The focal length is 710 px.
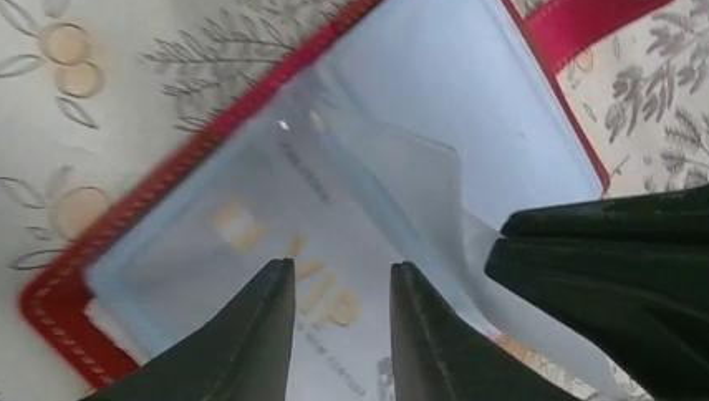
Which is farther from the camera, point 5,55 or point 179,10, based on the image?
point 179,10

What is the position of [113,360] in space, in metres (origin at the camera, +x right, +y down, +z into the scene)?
(-0.052, 0.034, 0.153)

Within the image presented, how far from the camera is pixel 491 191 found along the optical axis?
214 millimetres

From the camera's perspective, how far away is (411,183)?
0.191 meters

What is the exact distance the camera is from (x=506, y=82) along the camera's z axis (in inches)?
8.26

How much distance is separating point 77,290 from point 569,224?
10.3 centimetres

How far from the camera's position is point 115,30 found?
158 millimetres

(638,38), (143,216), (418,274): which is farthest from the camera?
(638,38)

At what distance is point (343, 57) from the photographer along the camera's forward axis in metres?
0.180

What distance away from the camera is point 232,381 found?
0.082 meters

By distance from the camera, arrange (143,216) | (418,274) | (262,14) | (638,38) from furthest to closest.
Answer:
(638,38), (262,14), (143,216), (418,274)

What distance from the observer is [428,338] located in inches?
3.83

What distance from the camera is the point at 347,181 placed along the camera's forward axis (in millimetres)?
179

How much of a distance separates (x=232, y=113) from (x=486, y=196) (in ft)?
0.273

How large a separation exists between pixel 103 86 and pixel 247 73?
1.39 inches

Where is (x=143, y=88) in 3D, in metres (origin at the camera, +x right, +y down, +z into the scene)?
(-0.048, -0.026, 0.161)

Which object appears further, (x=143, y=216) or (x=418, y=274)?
(x=143, y=216)

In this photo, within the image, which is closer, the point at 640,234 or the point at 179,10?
the point at 640,234

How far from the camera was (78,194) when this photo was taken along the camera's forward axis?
0.154 meters

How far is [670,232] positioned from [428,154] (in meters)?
0.077

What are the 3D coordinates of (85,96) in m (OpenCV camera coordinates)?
(-0.059, -0.023, 0.154)

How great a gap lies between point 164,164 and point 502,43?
0.343ft

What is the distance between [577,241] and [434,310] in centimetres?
4.7
